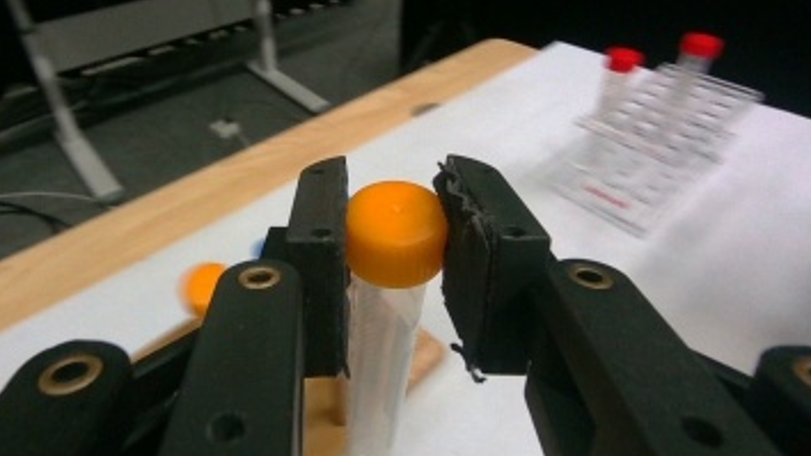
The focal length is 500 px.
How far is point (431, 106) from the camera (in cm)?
58.9
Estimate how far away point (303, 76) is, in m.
1.971
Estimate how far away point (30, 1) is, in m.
1.638
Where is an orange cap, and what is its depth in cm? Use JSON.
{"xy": [397, 218], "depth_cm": 9.4}
